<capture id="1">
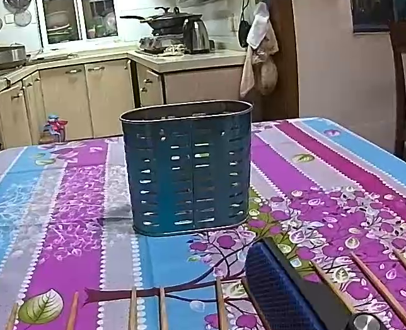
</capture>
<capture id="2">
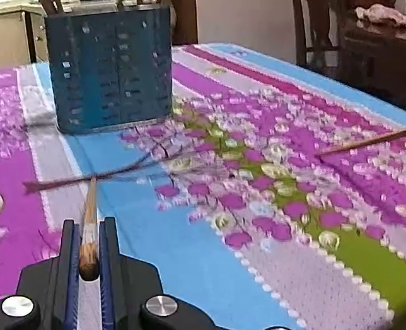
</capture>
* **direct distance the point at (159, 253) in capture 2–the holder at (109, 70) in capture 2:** 24.2 cm
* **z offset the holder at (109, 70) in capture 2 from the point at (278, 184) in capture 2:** 7.2 cm
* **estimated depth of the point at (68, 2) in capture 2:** 198.1 cm
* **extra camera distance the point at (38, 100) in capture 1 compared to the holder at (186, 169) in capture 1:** 229.3 cm
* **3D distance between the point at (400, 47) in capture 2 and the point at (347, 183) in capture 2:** 94.0 cm
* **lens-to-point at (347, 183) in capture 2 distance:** 35.1 cm
